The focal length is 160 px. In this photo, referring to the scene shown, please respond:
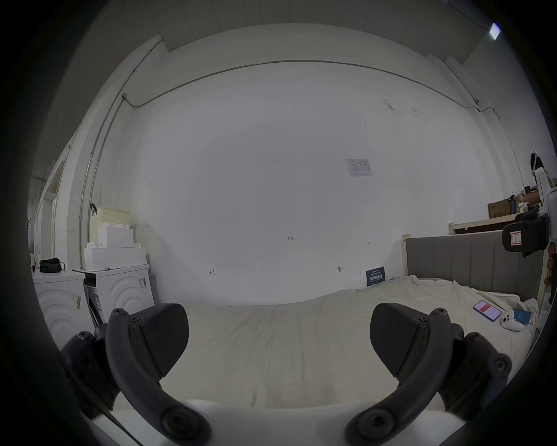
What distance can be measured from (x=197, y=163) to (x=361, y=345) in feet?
5.456

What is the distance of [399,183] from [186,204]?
1.890 meters

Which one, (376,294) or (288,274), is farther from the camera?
(288,274)

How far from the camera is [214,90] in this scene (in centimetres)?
140.4

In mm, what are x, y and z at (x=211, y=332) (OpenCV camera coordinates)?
(-347, 556, 677)

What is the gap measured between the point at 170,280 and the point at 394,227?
1.988 m

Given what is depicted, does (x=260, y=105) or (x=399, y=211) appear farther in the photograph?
(x=260, y=105)

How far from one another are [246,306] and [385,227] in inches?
49.05

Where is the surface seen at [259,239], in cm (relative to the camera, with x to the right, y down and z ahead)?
(-14.6, 12.2, 119.9)

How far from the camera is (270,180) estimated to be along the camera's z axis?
1.248m

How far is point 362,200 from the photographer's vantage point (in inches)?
47.38

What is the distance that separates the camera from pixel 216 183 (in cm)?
126.4

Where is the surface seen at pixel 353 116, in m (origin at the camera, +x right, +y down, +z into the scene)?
(0.734, -1.058, 1.300)

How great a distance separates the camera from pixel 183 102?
4.631 ft

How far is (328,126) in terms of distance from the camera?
1290 mm

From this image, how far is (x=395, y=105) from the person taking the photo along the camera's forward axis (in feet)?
4.329

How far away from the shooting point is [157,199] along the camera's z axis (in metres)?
1.281

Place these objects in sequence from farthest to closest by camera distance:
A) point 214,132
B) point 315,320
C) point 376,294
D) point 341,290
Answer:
point 214,132 → point 341,290 → point 376,294 → point 315,320

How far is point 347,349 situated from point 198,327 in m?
0.747

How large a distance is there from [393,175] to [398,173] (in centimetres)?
6.6

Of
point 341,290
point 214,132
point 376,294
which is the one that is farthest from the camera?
point 214,132

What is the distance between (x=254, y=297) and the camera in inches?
45.04
